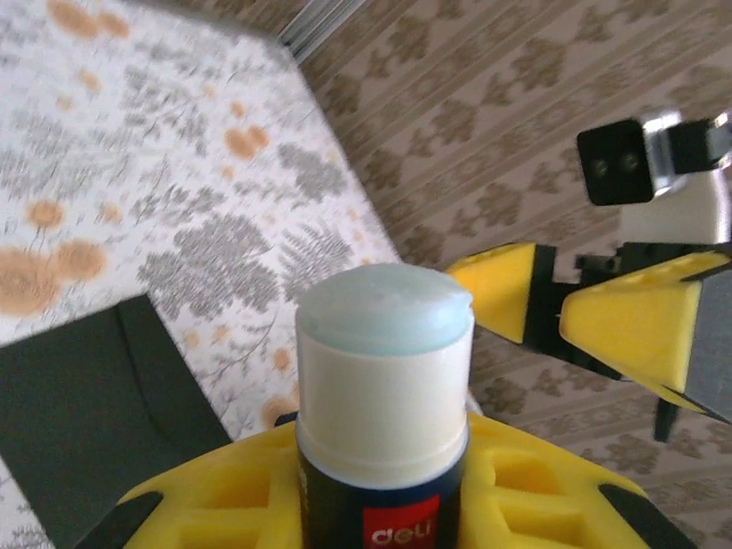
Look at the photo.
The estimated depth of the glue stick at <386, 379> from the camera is 5 centimeters.
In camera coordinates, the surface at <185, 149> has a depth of 44 centimeters.
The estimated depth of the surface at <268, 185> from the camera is 52 centimeters.
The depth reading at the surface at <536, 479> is 7 centimeters.
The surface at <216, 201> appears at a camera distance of 44 centimeters.
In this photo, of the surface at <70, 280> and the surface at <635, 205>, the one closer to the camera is the surface at <635, 205>.
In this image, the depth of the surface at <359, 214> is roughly 65 centimeters.
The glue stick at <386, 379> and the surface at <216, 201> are 43 centimeters apart.
